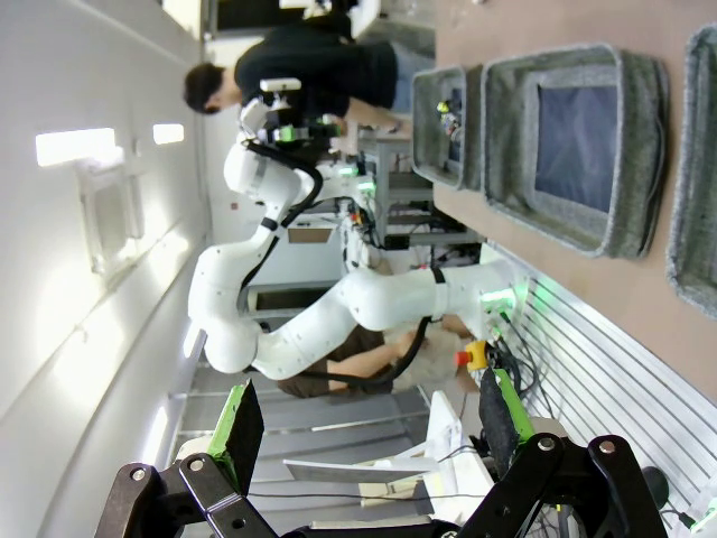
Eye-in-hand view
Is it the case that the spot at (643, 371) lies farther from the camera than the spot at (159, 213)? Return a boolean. false
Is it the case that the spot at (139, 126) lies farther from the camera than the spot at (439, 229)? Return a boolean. true
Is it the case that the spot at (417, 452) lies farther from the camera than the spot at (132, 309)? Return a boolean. false
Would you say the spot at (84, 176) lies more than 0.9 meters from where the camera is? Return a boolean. true
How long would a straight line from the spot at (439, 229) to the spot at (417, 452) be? roughly 1.61 meters
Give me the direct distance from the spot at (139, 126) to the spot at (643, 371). roughly 3.89 meters
